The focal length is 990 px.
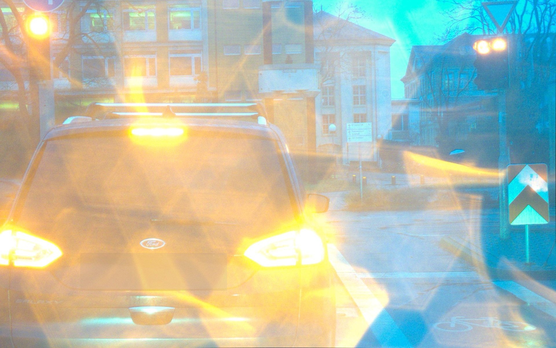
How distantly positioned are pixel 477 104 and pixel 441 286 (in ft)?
7.60

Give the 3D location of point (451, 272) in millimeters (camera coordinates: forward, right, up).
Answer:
(12504, 2208, -1275)

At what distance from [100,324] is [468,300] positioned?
8.49 meters

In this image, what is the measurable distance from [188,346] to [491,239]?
8.43 m

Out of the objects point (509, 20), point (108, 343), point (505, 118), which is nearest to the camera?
point (108, 343)

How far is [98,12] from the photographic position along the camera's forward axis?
12.7 metres

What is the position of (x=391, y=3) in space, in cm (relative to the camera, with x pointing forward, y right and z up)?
(1564, 182, 261)

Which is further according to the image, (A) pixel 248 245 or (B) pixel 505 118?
(B) pixel 505 118

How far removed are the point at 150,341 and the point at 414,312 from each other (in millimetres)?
8313

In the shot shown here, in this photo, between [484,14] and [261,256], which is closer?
[261,256]

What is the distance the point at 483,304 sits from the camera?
12416mm

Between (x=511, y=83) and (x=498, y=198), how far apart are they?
56.7 inches

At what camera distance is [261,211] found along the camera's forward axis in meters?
4.75

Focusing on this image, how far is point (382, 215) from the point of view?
12753mm

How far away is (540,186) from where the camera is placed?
40.6ft

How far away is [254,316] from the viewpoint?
15.6 feet

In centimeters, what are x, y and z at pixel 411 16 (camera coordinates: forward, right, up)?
(1566, 213, 241)

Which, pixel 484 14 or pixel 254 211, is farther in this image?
pixel 484 14

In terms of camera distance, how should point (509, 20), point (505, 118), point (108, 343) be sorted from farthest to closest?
point (509, 20) > point (505, 118) > point (108, 343)

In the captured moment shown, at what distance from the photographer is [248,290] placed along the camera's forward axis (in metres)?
4.73

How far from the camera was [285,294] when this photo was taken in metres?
4.76

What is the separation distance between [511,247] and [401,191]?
1530 millimetres

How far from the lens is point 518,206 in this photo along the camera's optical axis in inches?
488
